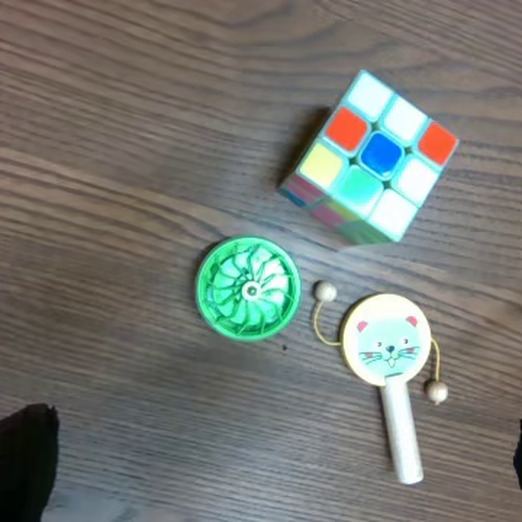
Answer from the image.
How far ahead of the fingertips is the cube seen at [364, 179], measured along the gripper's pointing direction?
About 13.0 centimetres.
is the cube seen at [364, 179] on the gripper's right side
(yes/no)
Yes.
